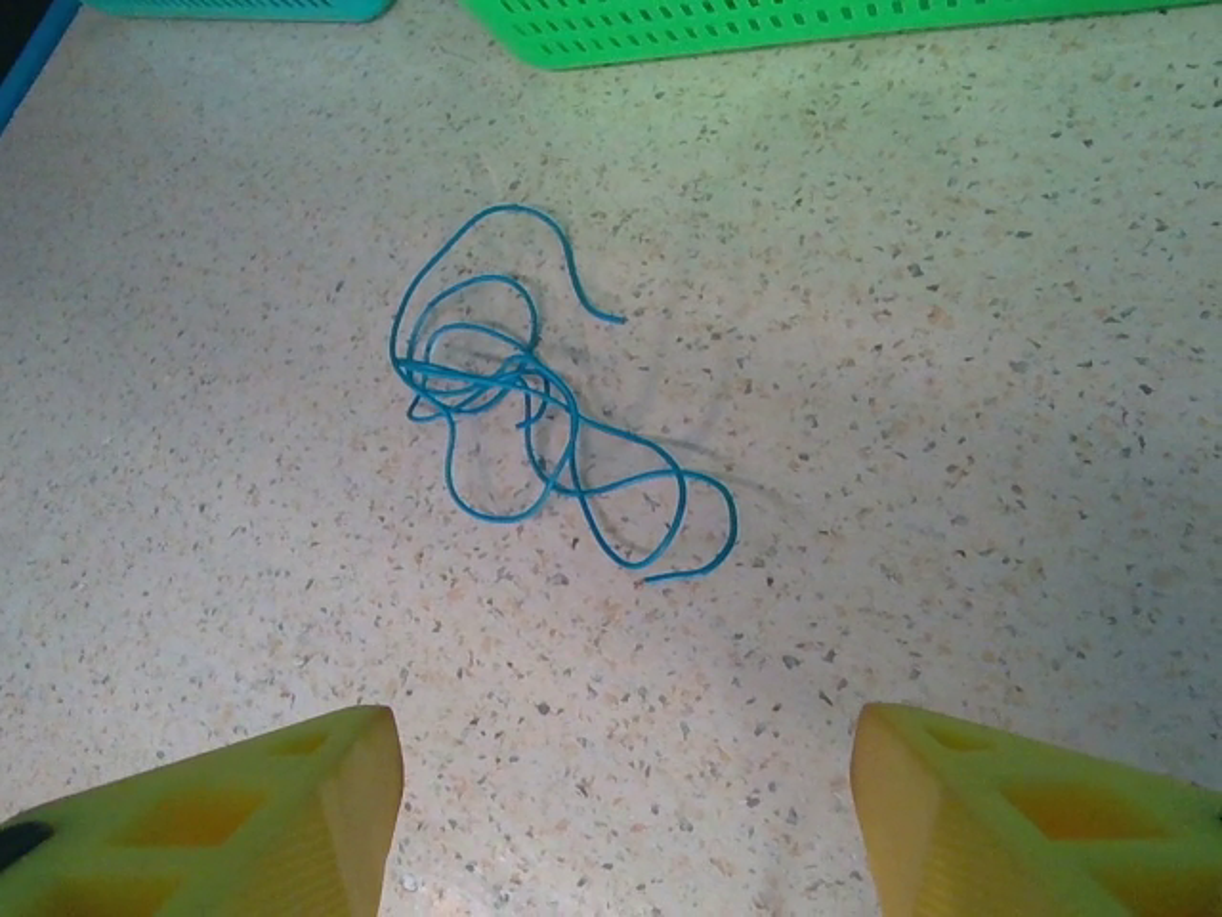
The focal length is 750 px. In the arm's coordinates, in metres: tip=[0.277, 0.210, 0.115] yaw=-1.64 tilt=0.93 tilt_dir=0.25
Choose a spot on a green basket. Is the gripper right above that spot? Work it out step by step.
Green basket: at (548, 33)
Going straight down, the gripper lands at: (788, 762)
Offset right in the image ≈ -0.054 m
Offset up in the image ≈ 0.239 m
Image right, in the arm's axes = (cos(yaw), sin(yaw)) = (cos(-1.64), sin(-1.64)) = (-0.069, -0.998)
Image up, in the arm's axes = (-sin(yaw), cos(yaw)) = (0.998, -0.069)
Move = offset right × image right + offset up × image up = -0.054 × (-0.069, -0.998) + 0.239 × (0.998, -0.069) = (0.242, 0.037) m
Target = tip + move = (0.277, 0.210) + (0.242, 0.037) = (0.519, 0.247) m
Distance to move = √(0.242² + 0.037²) = 0.245 m
Lined up (within 0.02 m)? 0.245 ≥ 0.02, so no
